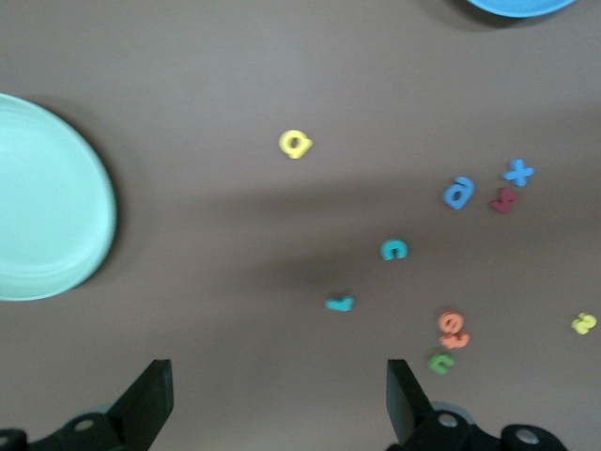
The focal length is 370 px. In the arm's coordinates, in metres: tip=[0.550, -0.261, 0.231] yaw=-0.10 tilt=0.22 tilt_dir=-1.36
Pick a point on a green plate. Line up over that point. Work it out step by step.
Green plate: at (57, 197)
Where the gripper would land: (278, 224)
Error right in the image ≈ -0.218 m
Error up in the image ≈ 0.039 m
Image right, in the arm's axes = (cos(yaw), sin(yaw)) = (cos(-0.10), sin(-0.10)) = (0.995, -0.100)
Image up, in the arm's axes = (-sin(yaw), cos(yaw)) = (0.100, 0.995)
Move = error right * image right + error up * image up = -0.218 * (0.995, -0.100) + 0.039 * (0.100, 0.995) = (-0.213, 0.061) m
Goal = tip + move = (0.550, -0.261) + (-0.213, 0.061) = (0.337, -0.200) m
Distance to move = sqrt((-0.213)^2 + 0.061^2) = 0.222 m
Lined up before the move (within 0.02 m)? 0.222 >= 0.02, so no
